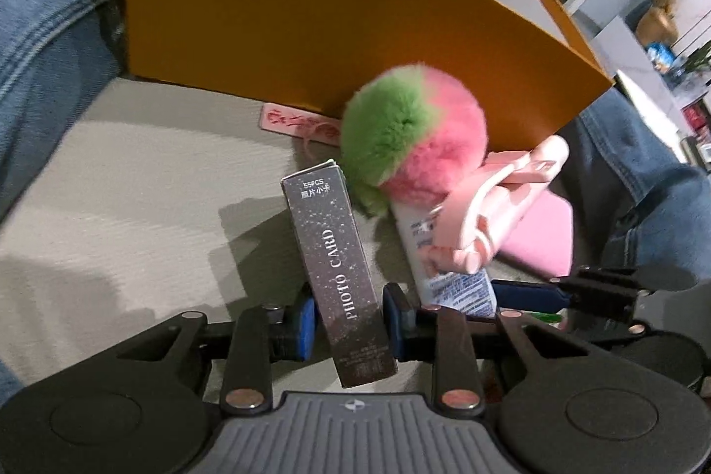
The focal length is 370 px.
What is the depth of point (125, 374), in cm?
5.9
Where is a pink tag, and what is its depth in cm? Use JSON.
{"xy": [295, 122], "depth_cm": 22.9}
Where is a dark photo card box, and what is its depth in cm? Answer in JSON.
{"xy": [317, 198], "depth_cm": 13.7}
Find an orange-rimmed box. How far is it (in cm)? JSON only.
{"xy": [246, 2], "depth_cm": 16.3}
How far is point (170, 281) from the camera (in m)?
0.165
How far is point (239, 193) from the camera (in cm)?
19.8
